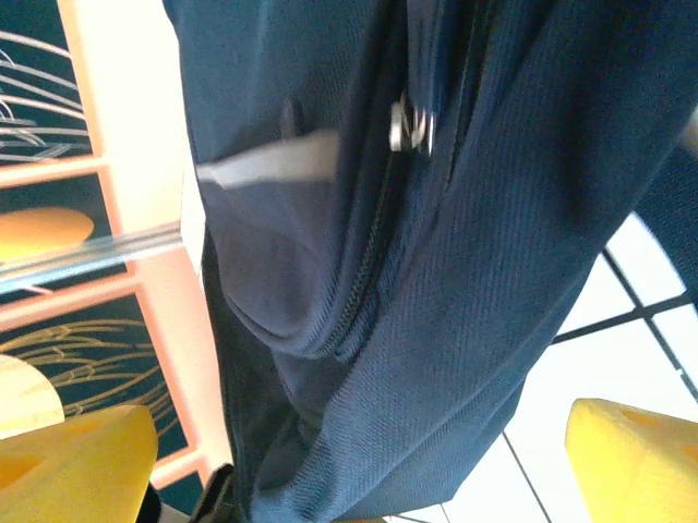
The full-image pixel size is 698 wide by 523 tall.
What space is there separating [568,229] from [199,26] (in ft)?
0.712

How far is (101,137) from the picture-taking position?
0.572m

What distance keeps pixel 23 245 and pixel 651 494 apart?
88.1 cm

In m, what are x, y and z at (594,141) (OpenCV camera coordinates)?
(0.046, -0.024, 0.080)

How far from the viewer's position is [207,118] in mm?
227

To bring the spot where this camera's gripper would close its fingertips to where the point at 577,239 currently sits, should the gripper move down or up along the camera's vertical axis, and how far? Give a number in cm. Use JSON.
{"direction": "up", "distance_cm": 4.0}

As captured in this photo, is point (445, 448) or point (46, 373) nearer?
point (445, 448)

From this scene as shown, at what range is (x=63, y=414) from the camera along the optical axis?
28.14 inches

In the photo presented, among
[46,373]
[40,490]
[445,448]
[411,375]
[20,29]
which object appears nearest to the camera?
[40,490]

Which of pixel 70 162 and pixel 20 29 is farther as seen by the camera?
pixel 70 162

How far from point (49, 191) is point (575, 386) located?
2.340ft

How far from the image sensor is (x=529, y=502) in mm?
220

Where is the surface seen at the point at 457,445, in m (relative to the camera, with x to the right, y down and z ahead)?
(0.030, 0.049, 0.117)

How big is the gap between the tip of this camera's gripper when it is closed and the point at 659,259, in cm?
11.3

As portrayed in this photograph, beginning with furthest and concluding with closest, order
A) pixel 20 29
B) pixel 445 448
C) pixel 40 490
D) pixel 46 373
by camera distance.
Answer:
pixel 46 373 > pixel 20 29 > pixel 445 448 > pixel 40 490

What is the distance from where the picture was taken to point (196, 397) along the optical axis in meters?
0.788

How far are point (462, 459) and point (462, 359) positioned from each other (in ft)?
0.161

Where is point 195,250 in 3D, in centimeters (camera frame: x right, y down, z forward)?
(-26.8, -2.8, 75.4)

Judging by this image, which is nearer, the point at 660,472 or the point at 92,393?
the point at 660,472

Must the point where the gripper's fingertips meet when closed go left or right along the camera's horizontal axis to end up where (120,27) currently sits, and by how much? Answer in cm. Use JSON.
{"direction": "left", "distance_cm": 23.7}

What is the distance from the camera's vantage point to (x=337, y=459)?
4.20 inches

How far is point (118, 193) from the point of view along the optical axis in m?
0.695

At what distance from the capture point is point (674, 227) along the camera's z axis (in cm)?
12.8

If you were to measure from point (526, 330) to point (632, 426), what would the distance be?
0.024 m

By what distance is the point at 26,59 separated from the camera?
0.434 m

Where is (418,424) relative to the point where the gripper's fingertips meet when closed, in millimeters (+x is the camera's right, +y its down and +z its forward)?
(14, 1, 3)
